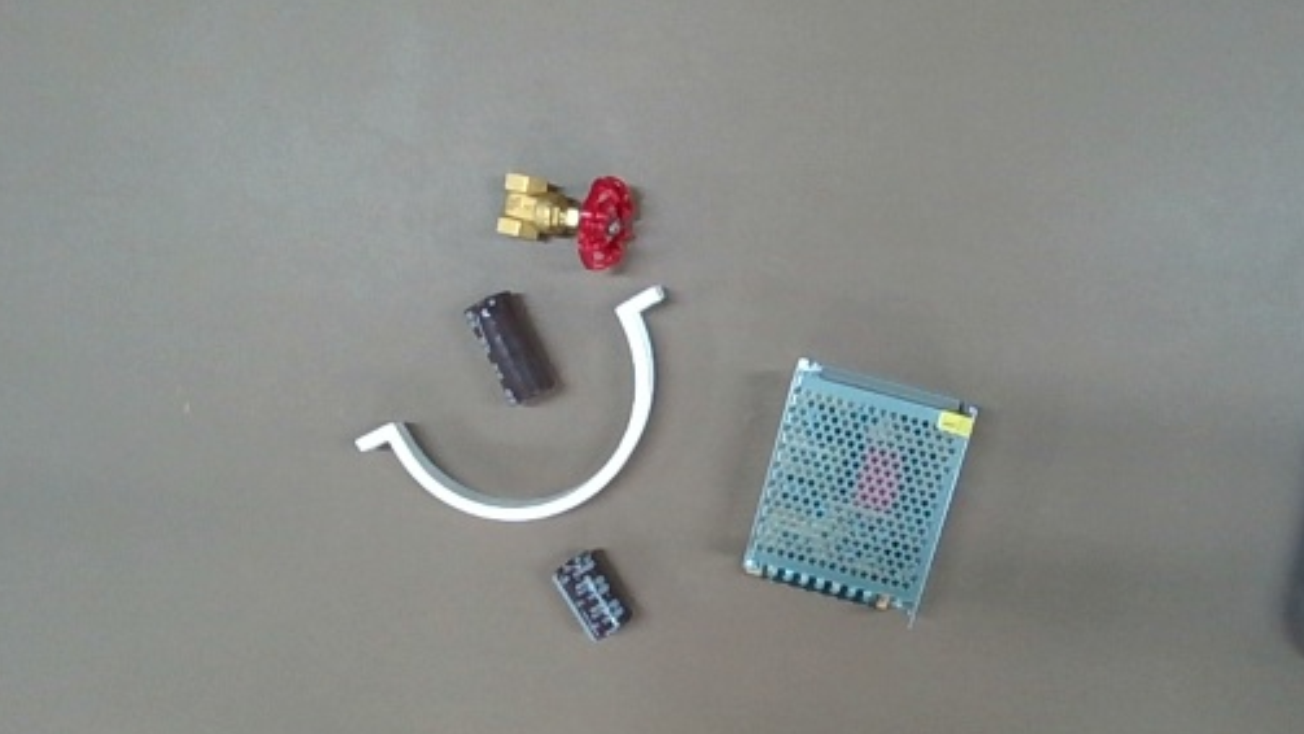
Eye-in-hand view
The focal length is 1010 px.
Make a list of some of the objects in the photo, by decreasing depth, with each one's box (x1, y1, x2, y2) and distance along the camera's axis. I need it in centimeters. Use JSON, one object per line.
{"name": "black terminal block", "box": [552, 550, 633, 641], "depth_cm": 59.0}
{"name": "white curved plastic strip", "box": [355, 285, 666, 521], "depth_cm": 58.2}
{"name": "black terminal block", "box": [464, 290, 557, 405], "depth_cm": 56.6}
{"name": "brass valve", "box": [498, 174, 635, 270], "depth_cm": 55.5}

